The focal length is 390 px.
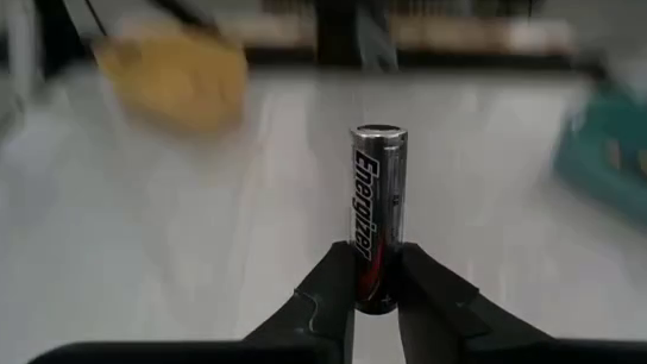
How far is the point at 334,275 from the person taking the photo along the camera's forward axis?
0.082m

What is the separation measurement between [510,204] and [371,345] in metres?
0.198

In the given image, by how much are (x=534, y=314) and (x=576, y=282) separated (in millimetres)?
53

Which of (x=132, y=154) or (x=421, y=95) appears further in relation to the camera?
(x=421, y=95)

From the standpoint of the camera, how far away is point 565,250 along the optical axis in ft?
1.051

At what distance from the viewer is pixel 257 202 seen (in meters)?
0.363

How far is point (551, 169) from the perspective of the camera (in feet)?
1.304

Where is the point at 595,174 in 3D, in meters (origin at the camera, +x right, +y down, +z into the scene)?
(0.254, -0.007, 0.352)

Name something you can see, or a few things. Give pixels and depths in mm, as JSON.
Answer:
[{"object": "held battery", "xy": [377, 205], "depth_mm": 91}]

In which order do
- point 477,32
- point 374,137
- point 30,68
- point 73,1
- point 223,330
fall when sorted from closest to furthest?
point 374,137, point 223,330, point 30,68, point 73,1, point 477,32

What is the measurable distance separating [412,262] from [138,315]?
0.256m

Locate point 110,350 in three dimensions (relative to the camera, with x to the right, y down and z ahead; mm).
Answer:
(-20, 16, 36)

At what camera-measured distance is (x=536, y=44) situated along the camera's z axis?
1.934 ft

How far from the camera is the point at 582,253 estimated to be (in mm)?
317

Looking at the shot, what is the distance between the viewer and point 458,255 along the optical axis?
31.8 centimetres

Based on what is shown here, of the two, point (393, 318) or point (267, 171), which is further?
point (267, 171)

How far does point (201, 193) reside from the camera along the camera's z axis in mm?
373

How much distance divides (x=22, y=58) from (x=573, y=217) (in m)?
0.628
